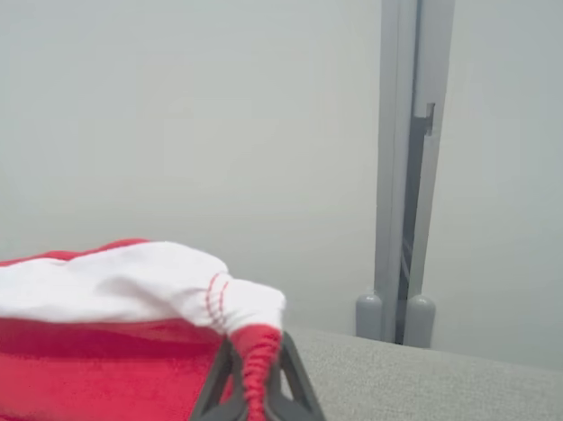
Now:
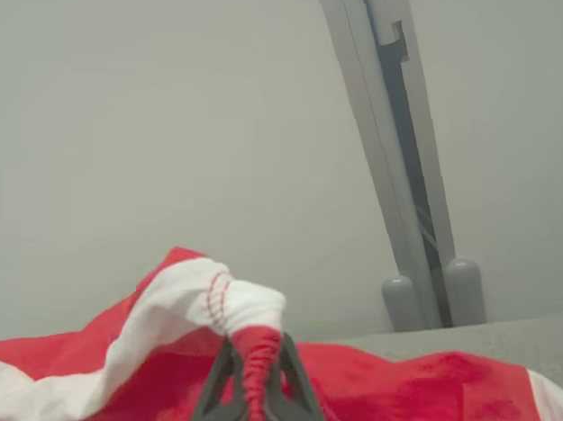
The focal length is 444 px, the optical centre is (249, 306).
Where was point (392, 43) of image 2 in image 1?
[423, 118]
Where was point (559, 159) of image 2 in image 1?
[517, 244]
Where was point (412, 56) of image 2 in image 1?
[435, 133]
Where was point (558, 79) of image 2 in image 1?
[534, 186]
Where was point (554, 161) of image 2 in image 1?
[513, 244]
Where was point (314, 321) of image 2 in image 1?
[295, 310]
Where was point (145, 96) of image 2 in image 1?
[218, 88]
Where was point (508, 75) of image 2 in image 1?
[499, 171]
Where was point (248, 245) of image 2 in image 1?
[261, 232]
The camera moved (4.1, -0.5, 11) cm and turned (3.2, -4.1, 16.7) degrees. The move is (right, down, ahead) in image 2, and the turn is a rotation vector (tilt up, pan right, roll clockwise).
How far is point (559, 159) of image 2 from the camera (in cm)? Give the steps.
Same point in image 1: (517, 244)
Lens distortion: too large to triangulate
Estimated depth ≈ 42.1 cm
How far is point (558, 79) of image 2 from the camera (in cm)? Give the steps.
Same point in image 1: (534, 186)
Lens distortion: too large to triangulate
Estimated depth ≈ 38.3 cm
